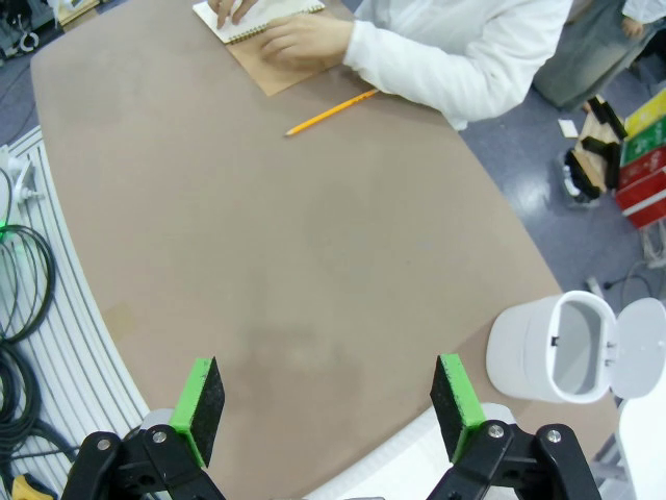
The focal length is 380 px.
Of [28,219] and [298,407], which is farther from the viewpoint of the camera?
[28,219]

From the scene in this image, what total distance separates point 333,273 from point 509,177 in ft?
4.81

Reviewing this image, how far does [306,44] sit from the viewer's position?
495mm

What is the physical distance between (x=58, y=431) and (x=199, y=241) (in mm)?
447

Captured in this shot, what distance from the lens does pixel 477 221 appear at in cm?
53.8

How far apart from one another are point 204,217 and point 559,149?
6.383 feet

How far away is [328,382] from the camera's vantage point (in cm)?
45.3

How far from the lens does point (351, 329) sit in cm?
47.2

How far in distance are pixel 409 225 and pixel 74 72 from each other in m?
0.64

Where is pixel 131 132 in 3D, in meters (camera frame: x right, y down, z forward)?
(-0.305, -0.193, 0.492)

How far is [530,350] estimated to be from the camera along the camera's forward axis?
389mm

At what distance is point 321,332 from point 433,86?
15.17 inches

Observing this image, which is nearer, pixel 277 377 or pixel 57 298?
pixel 277 377

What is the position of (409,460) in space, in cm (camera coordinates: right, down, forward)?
(9.8, 25.9, 44.0)

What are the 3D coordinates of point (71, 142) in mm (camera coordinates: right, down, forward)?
(-413, -187, 473)

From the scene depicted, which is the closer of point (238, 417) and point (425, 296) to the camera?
point (238, 417)

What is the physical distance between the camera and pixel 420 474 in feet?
1.44

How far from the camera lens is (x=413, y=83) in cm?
50.9

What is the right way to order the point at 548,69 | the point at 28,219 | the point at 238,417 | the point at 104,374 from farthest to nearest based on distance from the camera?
the point at 548,69, the point at 28,219, the point at 104,374, the point at 238,417

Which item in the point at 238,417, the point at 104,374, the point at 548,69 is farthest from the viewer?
the point at 548,69

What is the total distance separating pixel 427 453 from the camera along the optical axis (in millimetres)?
445

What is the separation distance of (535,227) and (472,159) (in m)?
1.25

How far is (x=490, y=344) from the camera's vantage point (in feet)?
1.58
